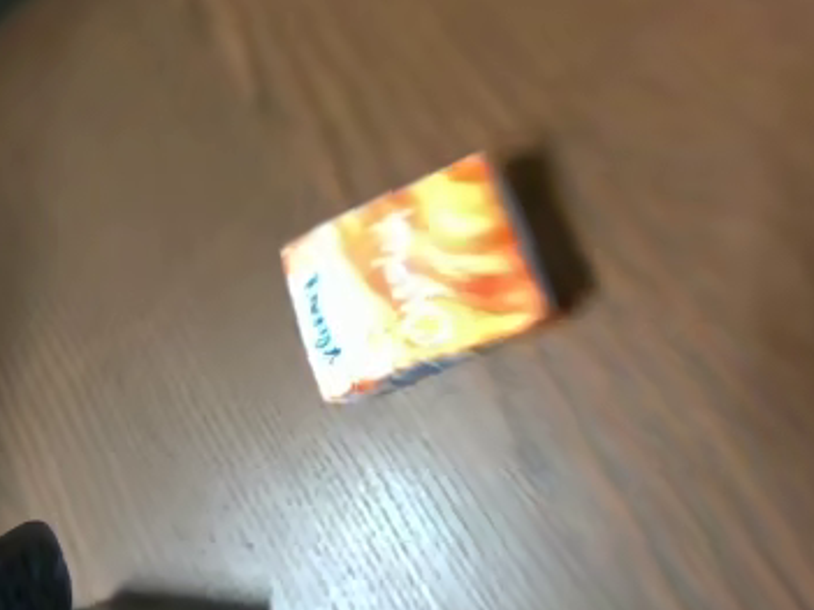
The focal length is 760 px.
Q1. What's the actual width across the small orange carton?
A1. Probably around 7.1 centimetres.

Q2. Let me know the depth of the small orange carton.
A2. Somewhere near 21.5 centimetres.

